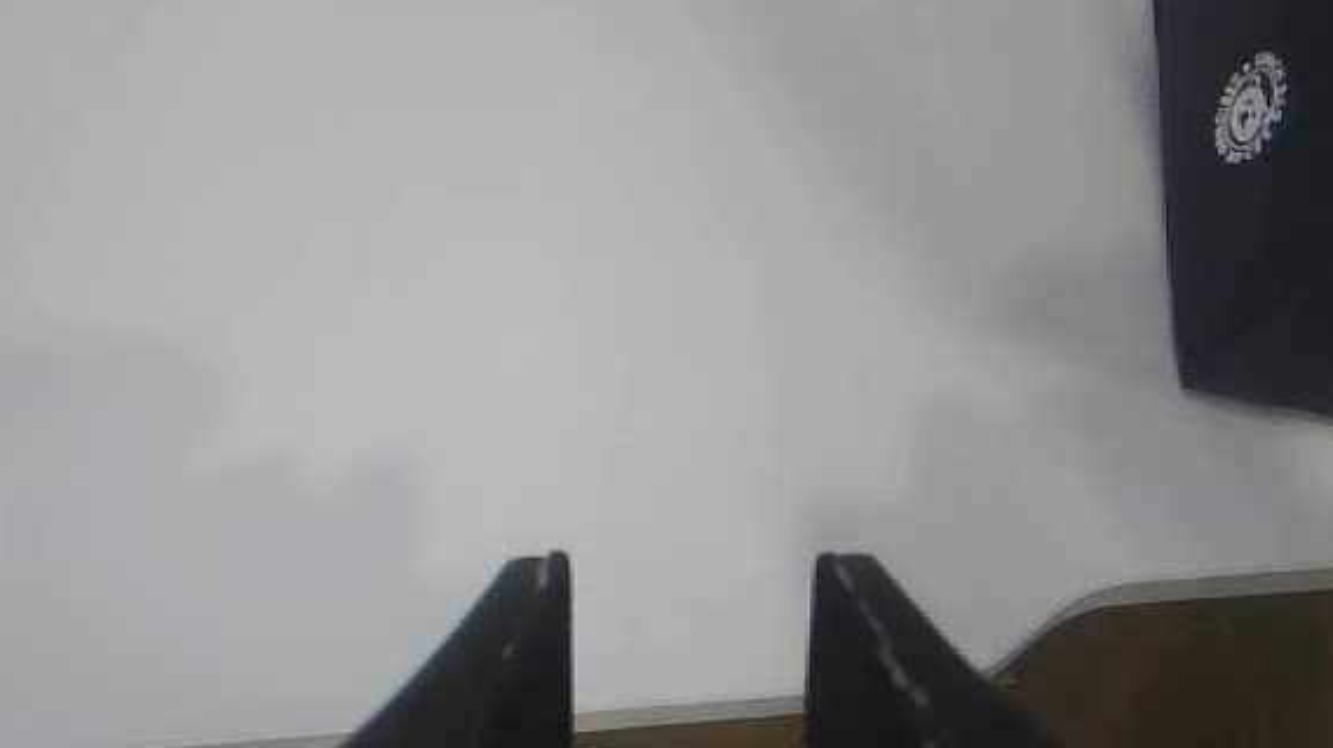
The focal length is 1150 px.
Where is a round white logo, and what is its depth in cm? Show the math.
Pixel: (1252, 102)
Edge pixels: (1225, 158), (1275, 58)
Apparent size = sqrt((1275 - 1225)**2 + (158 - 58)**2) = 112 px
Actual size ~ 3.2 cm
Distance = focal length * actual size / apparent size = 1150 * 3.2 / 112 = 32.9 cm
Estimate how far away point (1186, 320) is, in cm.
36.5
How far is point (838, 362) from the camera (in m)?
0.373
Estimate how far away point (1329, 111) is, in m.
0.309
